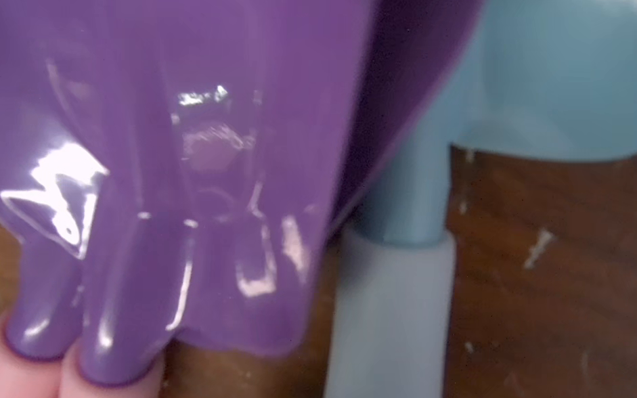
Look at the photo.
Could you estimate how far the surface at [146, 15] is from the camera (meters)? Looks like 0.062 m.
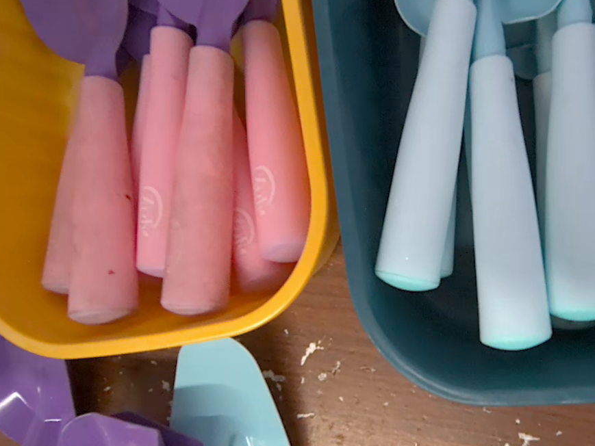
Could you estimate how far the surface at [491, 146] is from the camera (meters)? Looks like 0.175 m.
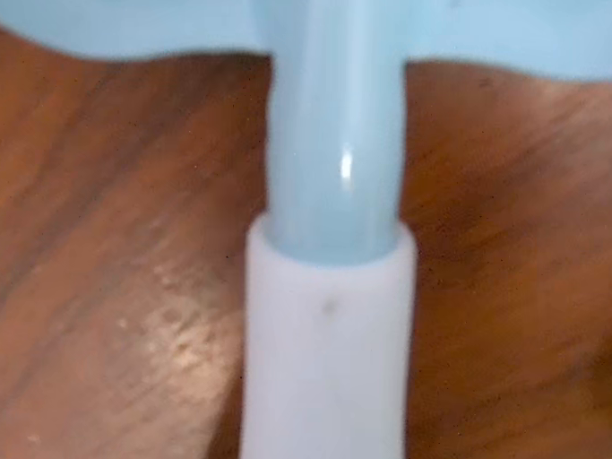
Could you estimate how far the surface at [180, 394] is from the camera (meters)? Looks like 0.091 m.
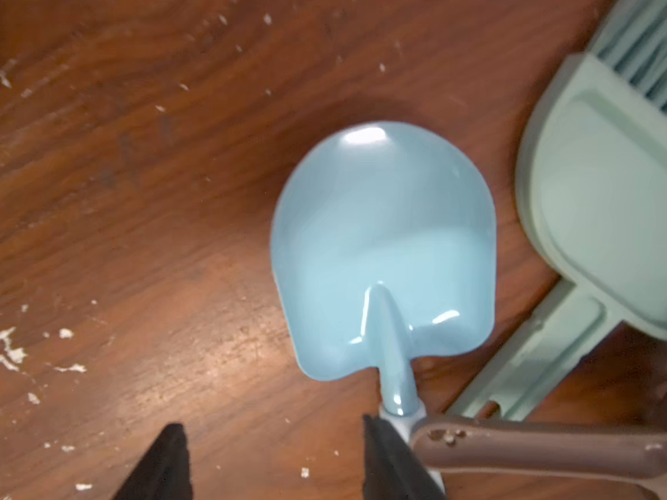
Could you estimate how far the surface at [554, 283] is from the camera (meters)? Looks like 0.173 m.
